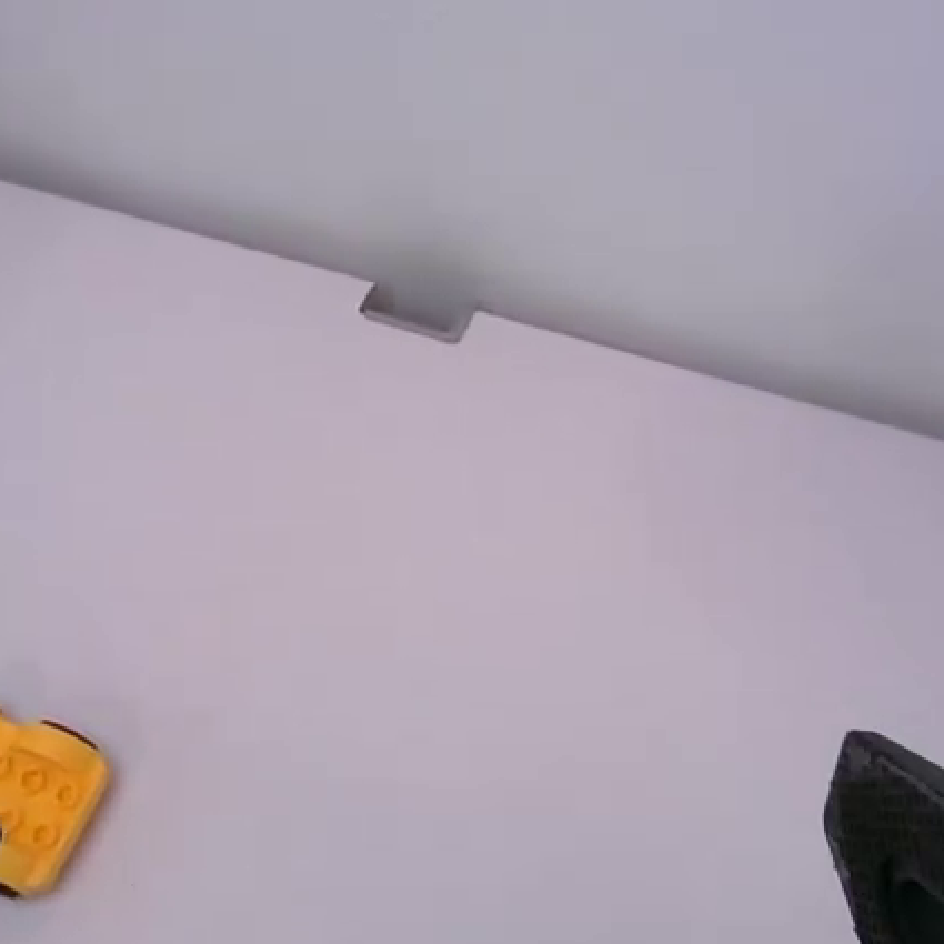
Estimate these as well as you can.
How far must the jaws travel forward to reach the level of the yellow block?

179 mm.

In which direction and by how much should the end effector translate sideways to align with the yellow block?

Left by 141 mm.

